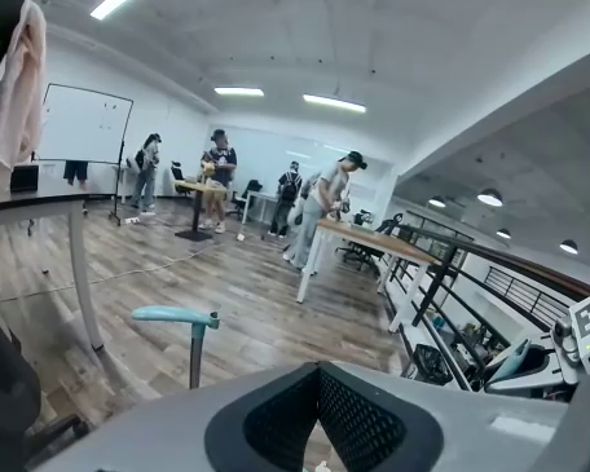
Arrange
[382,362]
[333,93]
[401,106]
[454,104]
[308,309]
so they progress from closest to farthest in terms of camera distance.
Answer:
[382,362] < [308,309] < [454,104] < [401,106] < [333,93]

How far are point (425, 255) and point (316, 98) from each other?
365.5 centimetres

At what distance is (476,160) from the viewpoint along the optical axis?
3.272 metres

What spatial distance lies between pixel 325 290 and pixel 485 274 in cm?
818.2

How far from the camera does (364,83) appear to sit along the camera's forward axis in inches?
134.05

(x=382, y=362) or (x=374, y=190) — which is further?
(x=374, y=190)

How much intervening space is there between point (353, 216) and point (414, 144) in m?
2.659

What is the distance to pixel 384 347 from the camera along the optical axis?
51.36 inches

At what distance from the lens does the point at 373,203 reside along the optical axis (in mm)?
5521

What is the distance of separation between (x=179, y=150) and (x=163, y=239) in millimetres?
3835

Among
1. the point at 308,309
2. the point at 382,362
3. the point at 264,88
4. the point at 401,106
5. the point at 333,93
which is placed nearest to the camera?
the point at 382,362

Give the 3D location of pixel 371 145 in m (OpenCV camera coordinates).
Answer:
(1.810, -2.256, 4.432)

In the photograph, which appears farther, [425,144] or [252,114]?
[252,114]

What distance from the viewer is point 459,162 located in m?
3.787

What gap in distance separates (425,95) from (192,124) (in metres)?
5.670

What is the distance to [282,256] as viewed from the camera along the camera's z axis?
2.869 m

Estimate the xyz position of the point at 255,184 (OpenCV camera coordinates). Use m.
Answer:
(-1.030, -1.353, 5.124)

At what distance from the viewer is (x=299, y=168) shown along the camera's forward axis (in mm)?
4979

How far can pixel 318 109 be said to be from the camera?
460.5 centimetres

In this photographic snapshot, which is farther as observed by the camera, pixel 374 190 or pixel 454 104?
pixel 374 190

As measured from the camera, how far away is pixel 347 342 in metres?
1.291

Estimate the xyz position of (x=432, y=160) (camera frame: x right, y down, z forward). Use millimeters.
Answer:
(2195, -1303, 2713)

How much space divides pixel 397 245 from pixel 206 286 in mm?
1704
